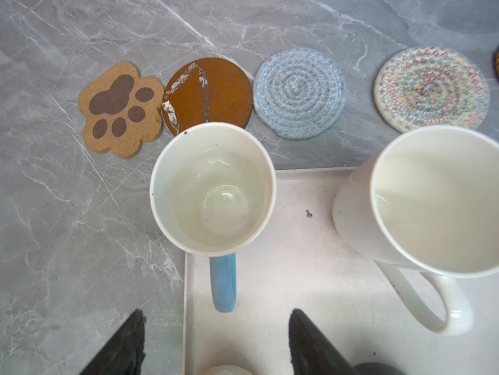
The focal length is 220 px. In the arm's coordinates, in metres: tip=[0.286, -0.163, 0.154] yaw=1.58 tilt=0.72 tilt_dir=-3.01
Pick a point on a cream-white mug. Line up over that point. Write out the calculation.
Cream-white mug: pixel (452, 197)
Going straight down, the gripper lands at: (224, 302)
Error right in the image ~ 0.162 m
Error up in the image ~ 0.063 m
Image right, in the arm's axes = (cos(yaw), sin(yaw)) = (cos(1.58), sin(1.58)) = (-0.009, 1.000)
Image up, in the arm's axes = (-sin(yaw), cos(yaw)) = (-1.000, -0.009)
Move = error right * image right + error up * image up = 0.162 * (-0.009, 1.000) + 0.063 * (-1.000, -0.009) = (-0.064, 0.161) m
Target = tip + move = (0.286, -0.163) + (-0.064, 0.161) = (0.222, -0.002) m
Length of the move = sqrt((-0.064)**2 + 0.161**2) = 0.173 m
Lined up before moving (within 0.02 m)? 0.173 >= 0.02, so no
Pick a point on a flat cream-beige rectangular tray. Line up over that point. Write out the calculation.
Flat cream-beige rectangular tray: pixel (303, 276)
Going straight down, the gripper lands at: (224, 302)
Error right in the image ~ 0.072 m
Error up in the image ~ 0.007 m
Image right, in the arm's axes = (cos(yaw), sin(yaw)) = (cos(1.58), sin(1.58)) = (-0.009, 1.000)
Image up, in the arm's axes = (-sin(yaw), cos(yaw)) = (-1.000, -0.009)
Move = error right * image right + error up * image up = 0.072 * (-0.009, 1.000) + 0.007 * (-1.000, -0.009) = (-0.008, 0.072) m
Target = tip + move = (0.286, -0.163) + (-0.008, 0.072) = (0.278, -0.091) m
Length of the move = sqrt((-0.008)**2 + 0.072**2) = 0.072 m
Lined up before moving (within 0.02 m)? 0.072 >= 0.02, so no
